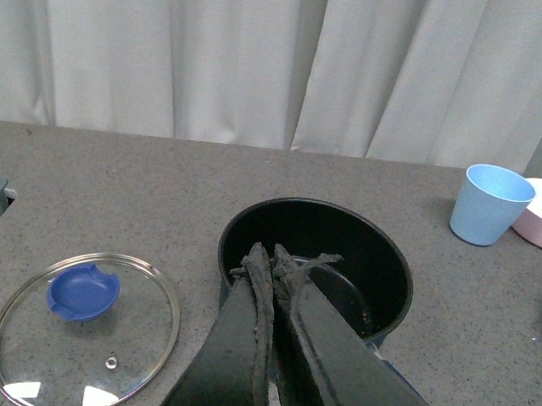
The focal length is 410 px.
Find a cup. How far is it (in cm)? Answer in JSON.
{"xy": [485, 200], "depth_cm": 47.8}
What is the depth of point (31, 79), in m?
0.663
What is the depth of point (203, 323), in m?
0.395
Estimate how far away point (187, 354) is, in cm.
36.5
